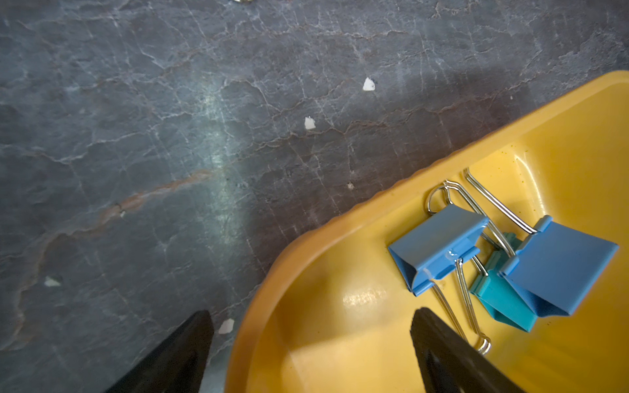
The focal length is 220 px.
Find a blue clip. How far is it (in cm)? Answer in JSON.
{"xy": [427, 251], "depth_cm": 12.2}
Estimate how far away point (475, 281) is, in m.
0.155
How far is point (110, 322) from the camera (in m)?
0.105
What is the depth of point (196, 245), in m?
0.116
